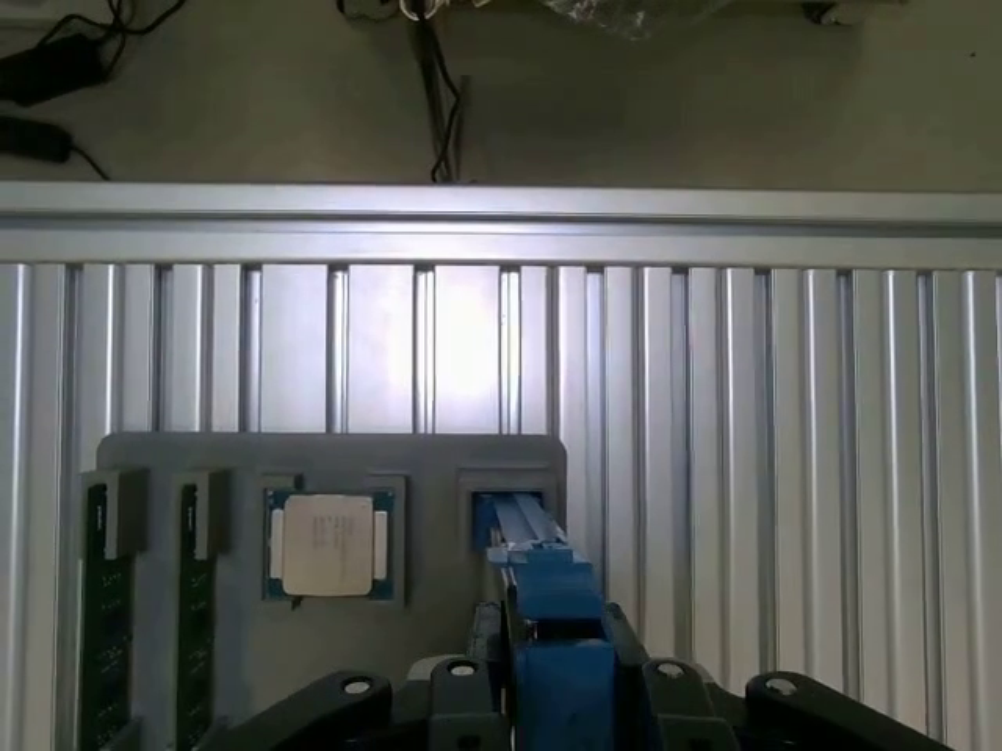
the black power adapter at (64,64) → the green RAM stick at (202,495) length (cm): 124.2
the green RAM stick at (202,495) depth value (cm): 24.7
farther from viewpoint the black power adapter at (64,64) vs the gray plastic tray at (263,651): black power adapter
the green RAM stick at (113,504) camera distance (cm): 24.5
